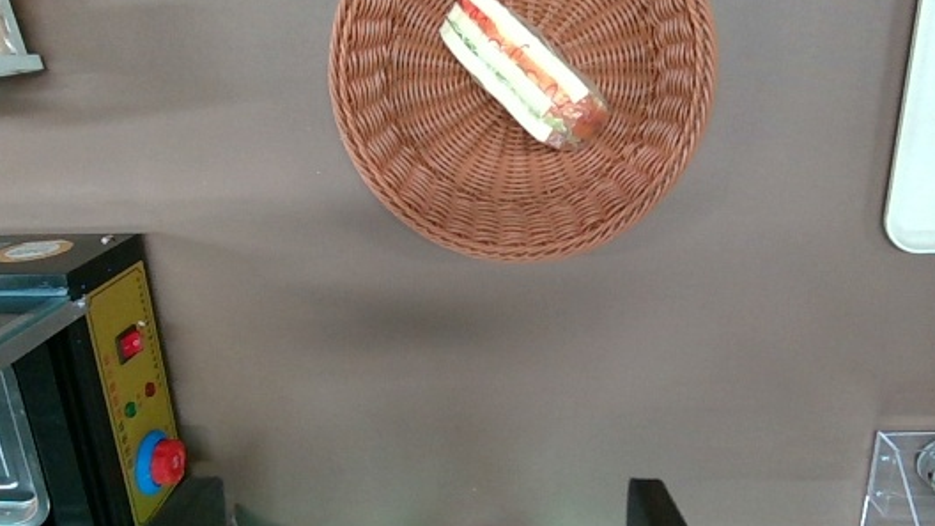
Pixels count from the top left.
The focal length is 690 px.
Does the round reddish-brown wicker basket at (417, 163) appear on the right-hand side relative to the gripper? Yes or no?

No.

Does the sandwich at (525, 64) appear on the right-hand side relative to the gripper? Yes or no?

Yes.

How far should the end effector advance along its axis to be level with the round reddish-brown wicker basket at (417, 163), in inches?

Roughly 17.3 in.

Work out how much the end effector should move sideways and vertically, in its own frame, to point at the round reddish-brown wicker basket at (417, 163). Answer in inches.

Left: 1.6 in / up: 2.8 in.

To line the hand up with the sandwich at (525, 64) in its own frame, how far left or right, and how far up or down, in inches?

Right: 1.7 in / up: 5.5 in.

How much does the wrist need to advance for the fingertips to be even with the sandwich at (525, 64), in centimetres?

Roughly 33.8 cm.

